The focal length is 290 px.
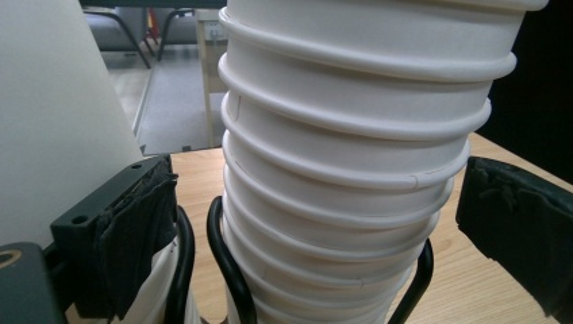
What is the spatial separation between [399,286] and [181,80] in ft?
9.56

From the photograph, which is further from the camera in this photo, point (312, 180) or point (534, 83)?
point (534, 83)

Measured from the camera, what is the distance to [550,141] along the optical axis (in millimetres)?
1054

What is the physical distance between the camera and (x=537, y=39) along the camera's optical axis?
1.07m

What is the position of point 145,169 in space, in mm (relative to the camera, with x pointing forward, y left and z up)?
(80, 38, -2)

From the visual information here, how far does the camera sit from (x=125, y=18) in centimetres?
279.3

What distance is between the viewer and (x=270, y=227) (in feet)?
0.26

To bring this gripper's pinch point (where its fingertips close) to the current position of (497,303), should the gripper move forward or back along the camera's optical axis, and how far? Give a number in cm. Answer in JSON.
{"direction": "forward", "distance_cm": 13.4}

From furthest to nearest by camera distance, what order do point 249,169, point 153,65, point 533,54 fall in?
point 153,65 > point 533,54 > point 249,169

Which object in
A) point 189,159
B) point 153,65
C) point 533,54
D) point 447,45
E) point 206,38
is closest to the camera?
point 447,45

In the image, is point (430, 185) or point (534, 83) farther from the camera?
point (534, 83)

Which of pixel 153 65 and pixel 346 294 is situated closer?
pixel 346 294

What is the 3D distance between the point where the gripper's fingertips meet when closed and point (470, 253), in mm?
264

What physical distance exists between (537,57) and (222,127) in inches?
62.79

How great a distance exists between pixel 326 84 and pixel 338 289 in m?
0.07

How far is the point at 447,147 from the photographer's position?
0.216 ft

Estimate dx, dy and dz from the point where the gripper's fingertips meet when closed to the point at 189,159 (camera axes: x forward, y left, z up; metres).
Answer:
(0.298, 0.145, 0.011)

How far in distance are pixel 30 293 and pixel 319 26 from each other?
0.07 meters

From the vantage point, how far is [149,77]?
2745 mm

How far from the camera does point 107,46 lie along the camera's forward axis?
2687 mm

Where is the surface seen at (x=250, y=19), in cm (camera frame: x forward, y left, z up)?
(6.0, 0.7, 2.9)

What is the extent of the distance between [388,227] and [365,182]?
0.061 feet

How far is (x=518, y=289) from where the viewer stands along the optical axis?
10.21 inches

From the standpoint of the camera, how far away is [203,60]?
1449 millimetres

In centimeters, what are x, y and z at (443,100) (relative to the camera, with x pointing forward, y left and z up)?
(6.5, -3.5, 1.4)

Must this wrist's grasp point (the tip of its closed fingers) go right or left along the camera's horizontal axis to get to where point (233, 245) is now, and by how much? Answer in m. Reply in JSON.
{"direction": "left", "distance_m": 0.028}

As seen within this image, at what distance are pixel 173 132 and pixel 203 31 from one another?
0.73 metres
